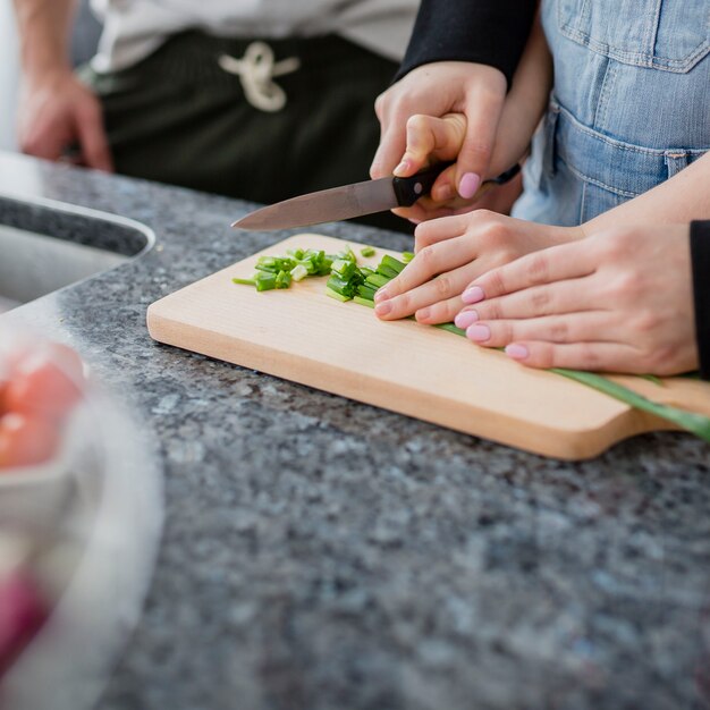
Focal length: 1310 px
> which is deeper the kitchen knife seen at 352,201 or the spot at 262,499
The kitchen knife seen at 352,201.
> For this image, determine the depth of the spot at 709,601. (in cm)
66.4 cm.
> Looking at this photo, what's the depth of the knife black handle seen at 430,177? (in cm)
97.1 cm.
